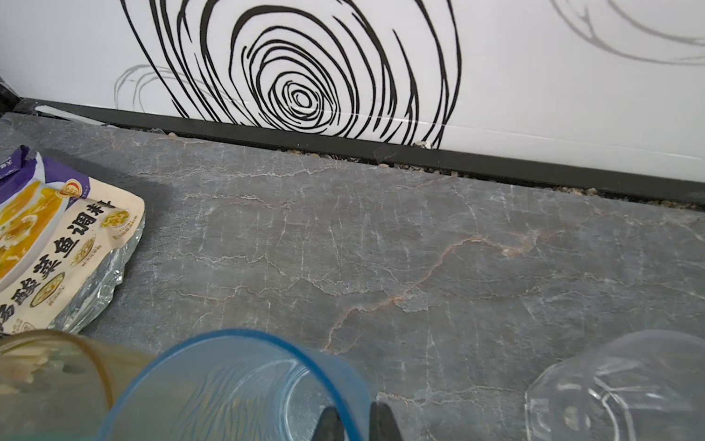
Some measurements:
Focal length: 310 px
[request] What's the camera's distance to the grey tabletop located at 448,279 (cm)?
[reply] 24.7 centimeters
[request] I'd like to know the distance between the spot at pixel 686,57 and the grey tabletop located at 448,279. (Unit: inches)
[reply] 8.1 inches
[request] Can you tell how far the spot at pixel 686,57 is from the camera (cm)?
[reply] 21.1 centimeters
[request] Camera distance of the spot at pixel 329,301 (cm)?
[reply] 25.1 centimeters
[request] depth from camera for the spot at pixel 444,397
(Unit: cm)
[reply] 21.2 centimeters
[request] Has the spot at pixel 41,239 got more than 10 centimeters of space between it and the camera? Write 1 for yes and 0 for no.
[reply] 1
